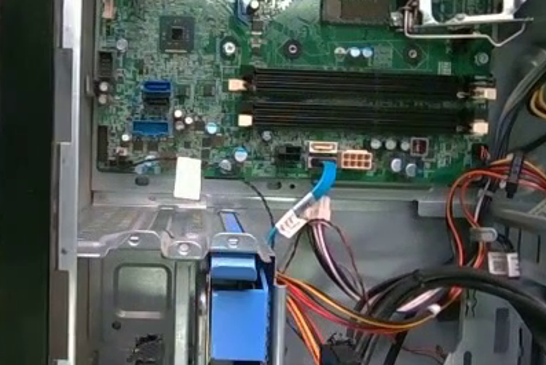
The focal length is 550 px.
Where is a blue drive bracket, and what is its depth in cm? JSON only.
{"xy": [238, 280], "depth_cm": 19.9}
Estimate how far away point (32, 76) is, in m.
0.179
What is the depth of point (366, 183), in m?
0.342
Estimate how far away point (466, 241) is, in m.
0.334
